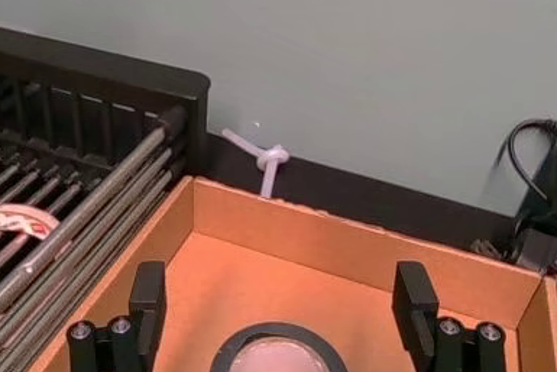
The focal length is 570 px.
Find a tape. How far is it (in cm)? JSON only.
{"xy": [281, 356], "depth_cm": 26.0}
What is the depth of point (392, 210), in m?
0.384
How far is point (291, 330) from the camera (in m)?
0.260
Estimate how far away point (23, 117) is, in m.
0.382
